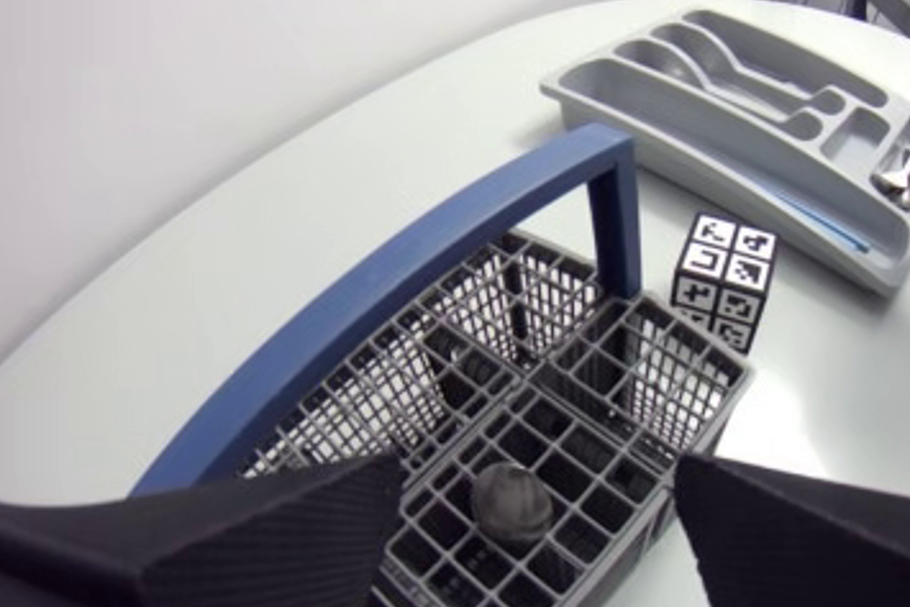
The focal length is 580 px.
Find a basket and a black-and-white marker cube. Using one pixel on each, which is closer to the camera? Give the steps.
Basket: at (575, 393), depth ≈ 23.9 cm
Black-and-white marker cube: at (729, 252), depth ≈ 35.2 cm
Depths: 23.9 < 35.2
Closer: basket
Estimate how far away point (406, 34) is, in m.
0.652
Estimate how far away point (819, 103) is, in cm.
51.7
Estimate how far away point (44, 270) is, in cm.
45.2
